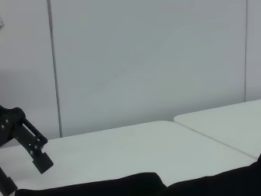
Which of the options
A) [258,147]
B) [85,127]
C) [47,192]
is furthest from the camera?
[85,127]

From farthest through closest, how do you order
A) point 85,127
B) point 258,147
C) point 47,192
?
1. point 85,127
2. point 258,147
3. point 47,192

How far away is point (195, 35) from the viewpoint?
2.923 feet

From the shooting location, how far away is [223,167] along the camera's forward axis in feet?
2.070

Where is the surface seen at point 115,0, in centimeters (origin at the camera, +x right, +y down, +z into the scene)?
(-2.5, -16.8, 81.0)

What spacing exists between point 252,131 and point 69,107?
12.35 inches

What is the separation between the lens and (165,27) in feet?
2.828

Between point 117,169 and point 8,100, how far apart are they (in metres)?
0.246

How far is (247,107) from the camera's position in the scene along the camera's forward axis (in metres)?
0.911

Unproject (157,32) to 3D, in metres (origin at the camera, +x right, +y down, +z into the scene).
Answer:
(0.050, -0.120, 0.858)

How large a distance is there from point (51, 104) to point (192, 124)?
24.5cm

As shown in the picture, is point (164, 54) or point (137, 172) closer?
point (137, 172)

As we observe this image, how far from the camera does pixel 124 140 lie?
758mm

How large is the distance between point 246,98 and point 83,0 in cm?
40.6

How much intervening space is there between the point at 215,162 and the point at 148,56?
11.08 inches

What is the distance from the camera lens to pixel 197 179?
1.909 ft

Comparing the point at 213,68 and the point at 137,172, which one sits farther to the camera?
the point at 213,68

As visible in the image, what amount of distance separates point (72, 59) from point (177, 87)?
217 mm

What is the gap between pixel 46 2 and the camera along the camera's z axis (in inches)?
30.07

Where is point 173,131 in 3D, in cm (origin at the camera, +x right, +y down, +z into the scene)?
(7.3, 5.6, 79.0)

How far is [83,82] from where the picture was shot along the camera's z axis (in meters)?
0.824

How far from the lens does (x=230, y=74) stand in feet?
3.107

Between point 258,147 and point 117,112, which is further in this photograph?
point 117,112
